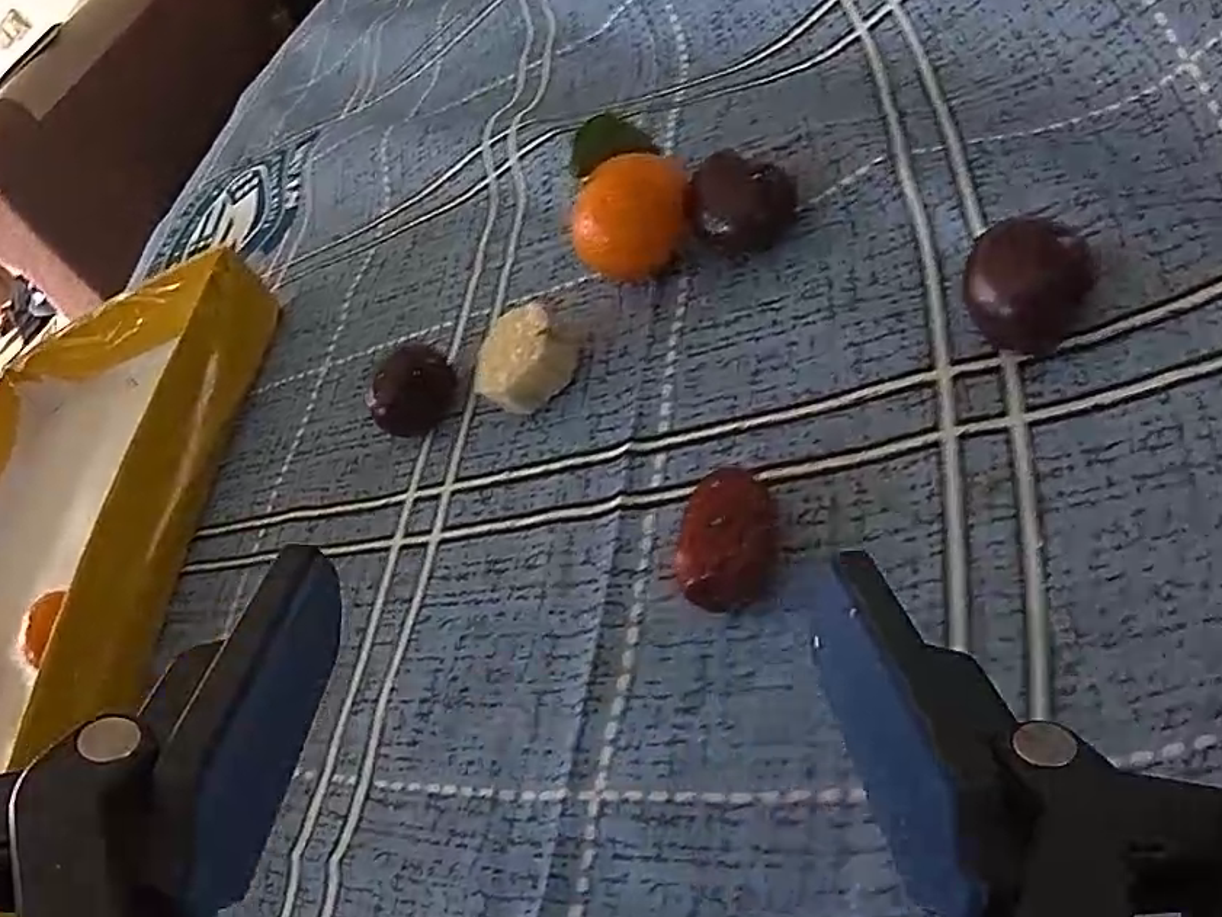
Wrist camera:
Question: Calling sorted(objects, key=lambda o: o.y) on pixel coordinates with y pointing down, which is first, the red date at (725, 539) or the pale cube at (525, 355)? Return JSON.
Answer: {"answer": "the pale cube"}

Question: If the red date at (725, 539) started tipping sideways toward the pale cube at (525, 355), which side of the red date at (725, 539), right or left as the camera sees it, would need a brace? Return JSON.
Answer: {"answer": "left"}

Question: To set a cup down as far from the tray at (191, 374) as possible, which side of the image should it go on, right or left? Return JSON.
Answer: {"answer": "right"}

